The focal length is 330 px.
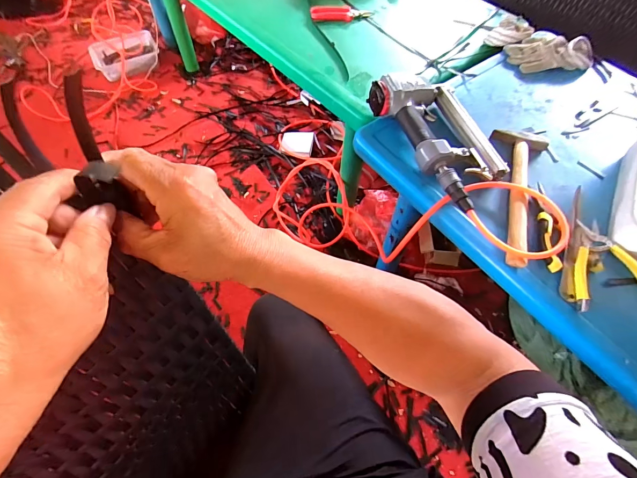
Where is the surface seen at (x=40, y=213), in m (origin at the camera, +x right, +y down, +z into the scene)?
(-0.132, -0.012, 0.154)

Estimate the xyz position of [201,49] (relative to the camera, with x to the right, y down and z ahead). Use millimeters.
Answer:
(-591, -956, 1645)

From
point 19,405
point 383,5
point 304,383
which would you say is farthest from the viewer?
point 383,5

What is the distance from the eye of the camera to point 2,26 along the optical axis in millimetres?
1711

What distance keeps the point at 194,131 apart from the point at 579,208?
4.201 ft

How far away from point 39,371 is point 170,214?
0.313 ft

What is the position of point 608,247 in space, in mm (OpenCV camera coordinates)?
(421, 13, 480)

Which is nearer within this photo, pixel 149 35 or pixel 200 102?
pixel 200 102

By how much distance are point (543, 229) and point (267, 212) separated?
808mm

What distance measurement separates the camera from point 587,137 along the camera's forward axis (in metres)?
0.622

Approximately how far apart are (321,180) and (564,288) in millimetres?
842

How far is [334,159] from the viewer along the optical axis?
3.887 ft

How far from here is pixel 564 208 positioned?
51.7 cm

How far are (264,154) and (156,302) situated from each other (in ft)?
3.464

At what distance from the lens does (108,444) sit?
307 mm

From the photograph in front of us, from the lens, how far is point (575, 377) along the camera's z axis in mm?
782

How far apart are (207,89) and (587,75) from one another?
1.382m

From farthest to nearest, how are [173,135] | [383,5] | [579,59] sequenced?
[173,135] → [383,5] → [579,59]

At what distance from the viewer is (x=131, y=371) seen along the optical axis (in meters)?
0.291

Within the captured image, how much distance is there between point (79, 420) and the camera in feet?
0.899

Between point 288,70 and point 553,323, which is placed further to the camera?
point 288,70

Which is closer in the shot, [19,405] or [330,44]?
[19,405]

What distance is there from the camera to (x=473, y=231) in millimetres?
497
